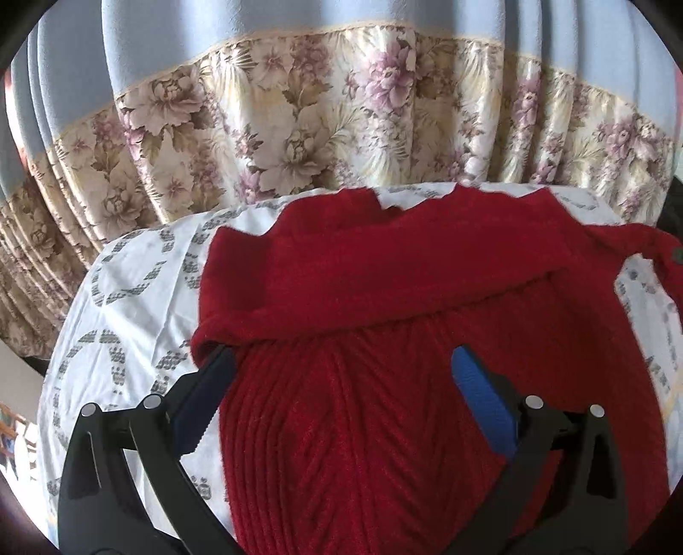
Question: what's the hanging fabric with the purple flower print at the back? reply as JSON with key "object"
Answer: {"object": "curtain"}

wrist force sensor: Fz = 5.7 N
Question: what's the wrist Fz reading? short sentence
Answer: The wrist Fz reading is 5.7 N.

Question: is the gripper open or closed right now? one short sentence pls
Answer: The gripper is open.

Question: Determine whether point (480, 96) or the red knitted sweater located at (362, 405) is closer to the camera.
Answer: The red knitted sweater located at (362, 405).

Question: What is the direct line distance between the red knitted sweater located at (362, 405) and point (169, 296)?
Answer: Roughly 23.3 cm.

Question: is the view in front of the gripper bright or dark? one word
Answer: Bright

